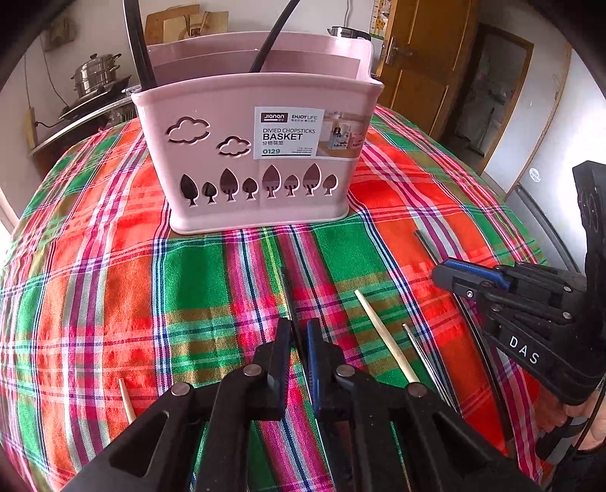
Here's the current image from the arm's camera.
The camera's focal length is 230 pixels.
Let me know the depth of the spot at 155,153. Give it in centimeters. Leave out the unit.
10.8
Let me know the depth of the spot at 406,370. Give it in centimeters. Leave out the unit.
11.6
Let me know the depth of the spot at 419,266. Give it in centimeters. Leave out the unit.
16.2
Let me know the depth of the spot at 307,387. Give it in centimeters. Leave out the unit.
10.9
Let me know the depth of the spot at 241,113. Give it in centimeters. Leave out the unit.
10.1
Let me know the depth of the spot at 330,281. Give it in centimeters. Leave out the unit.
14.8
